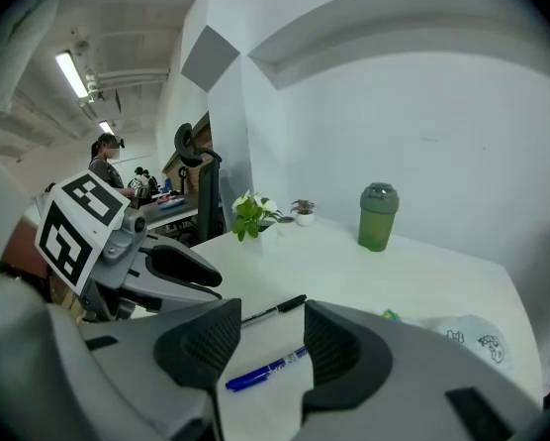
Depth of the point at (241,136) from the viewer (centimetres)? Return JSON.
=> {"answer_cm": 58.5}
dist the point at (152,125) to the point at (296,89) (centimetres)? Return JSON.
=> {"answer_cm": 535.4}
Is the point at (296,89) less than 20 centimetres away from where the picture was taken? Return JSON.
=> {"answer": false}
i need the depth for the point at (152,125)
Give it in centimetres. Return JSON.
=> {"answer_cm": 340.8}
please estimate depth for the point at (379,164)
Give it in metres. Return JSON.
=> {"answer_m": 0.415}
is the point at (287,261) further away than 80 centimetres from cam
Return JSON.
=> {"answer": false}
